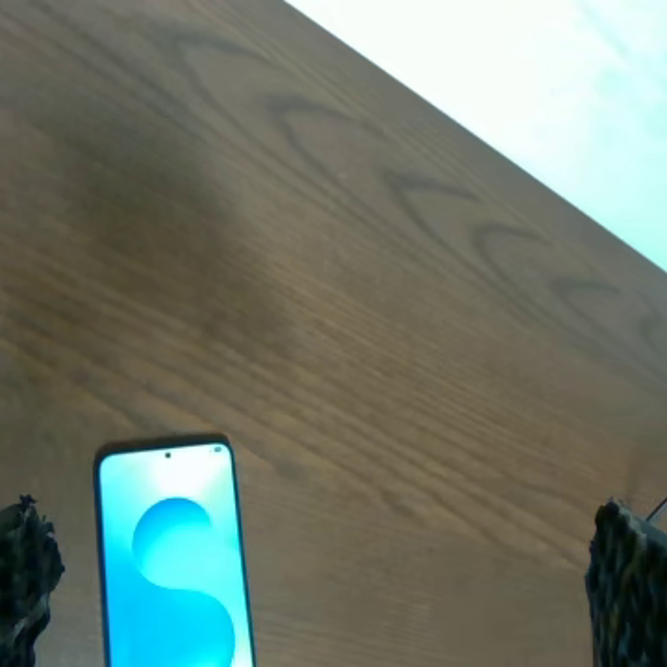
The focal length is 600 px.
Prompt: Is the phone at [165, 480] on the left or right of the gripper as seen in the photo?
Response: Left

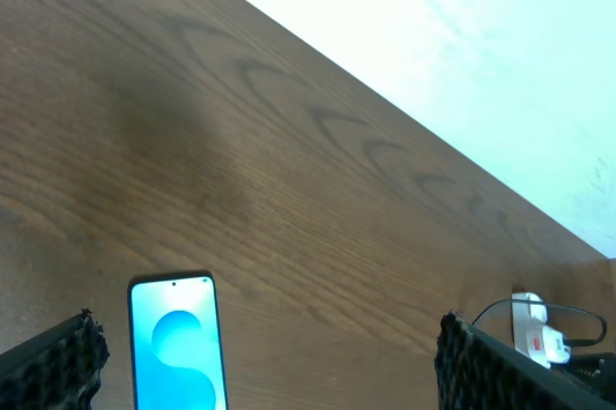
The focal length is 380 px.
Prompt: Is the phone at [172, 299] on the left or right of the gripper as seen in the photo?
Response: Left

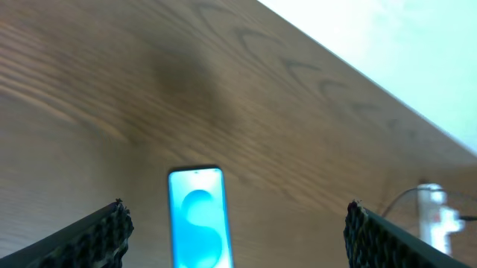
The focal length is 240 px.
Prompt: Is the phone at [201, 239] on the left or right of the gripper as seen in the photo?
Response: Left

